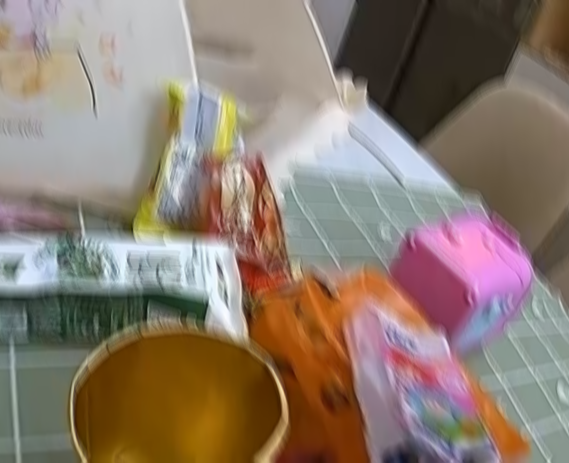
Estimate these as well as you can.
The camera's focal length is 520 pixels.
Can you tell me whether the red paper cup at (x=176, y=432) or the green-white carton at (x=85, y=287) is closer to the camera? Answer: The red paper cup.
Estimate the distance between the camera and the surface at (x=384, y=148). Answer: Approximately 664 millimetres.
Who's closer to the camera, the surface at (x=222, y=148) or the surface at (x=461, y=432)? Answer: The surface at (x=461, y=432).
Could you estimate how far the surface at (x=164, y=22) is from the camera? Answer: Approximately 338 millimetres.
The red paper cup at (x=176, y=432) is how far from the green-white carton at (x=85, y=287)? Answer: Approximately 86 millimetres.
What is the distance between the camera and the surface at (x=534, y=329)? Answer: Approximately 451 millimetres.
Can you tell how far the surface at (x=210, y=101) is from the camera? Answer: Approximately 335 millimetres.
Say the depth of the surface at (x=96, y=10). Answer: Approximately 324 millimetres.
